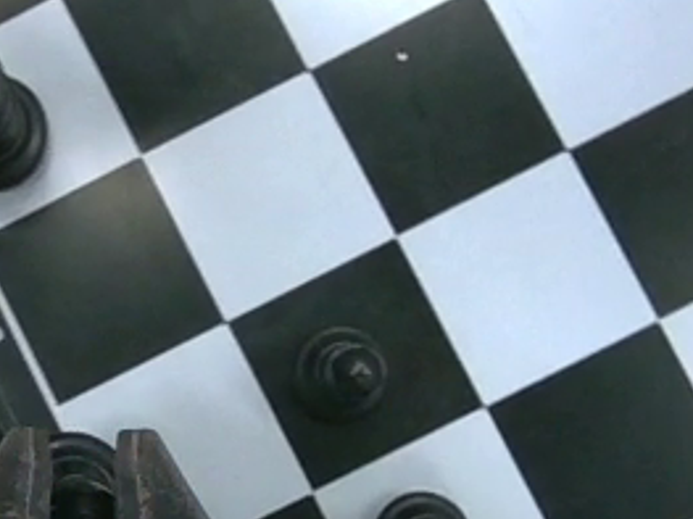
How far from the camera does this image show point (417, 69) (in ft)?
0.658

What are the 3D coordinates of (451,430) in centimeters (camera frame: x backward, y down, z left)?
(-19.5, 2.8, -1.6)

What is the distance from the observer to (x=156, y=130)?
7.61 inches

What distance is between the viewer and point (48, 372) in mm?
186

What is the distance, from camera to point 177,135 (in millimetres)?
194

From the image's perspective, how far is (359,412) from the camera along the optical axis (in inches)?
7.47

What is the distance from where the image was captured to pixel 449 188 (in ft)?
0.653

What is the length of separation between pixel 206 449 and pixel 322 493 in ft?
0.067

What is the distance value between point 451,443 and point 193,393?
0.043 meters

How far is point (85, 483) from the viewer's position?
0.161 meters

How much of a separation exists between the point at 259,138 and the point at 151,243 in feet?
0.083

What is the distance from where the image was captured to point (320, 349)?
18.8 cm

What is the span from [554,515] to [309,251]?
5.9 cm

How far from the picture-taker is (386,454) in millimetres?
193

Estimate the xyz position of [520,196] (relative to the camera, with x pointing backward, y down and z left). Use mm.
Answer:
(-200, -10, -27)

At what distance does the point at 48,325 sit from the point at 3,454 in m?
0.063

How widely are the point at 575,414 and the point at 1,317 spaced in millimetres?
96

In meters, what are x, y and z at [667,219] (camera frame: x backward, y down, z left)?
(-0.203, -0.006, -0.051)
